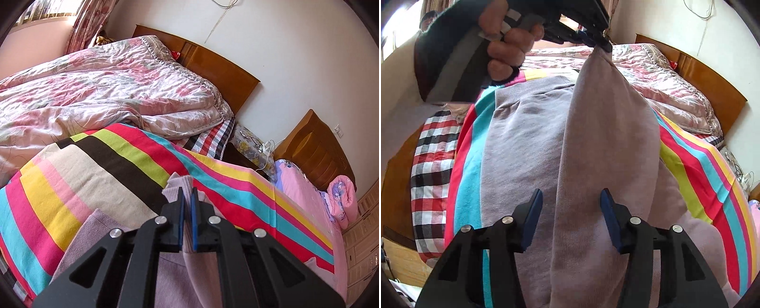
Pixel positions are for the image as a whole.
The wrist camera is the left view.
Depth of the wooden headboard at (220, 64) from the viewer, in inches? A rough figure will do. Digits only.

46

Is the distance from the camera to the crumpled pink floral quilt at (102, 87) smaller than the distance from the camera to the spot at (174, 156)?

No.

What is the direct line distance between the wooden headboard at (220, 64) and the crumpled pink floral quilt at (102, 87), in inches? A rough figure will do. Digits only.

42

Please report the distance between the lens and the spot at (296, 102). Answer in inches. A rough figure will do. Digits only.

44

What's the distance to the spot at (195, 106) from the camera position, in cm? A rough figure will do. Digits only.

91

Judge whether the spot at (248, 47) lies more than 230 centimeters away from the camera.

No.

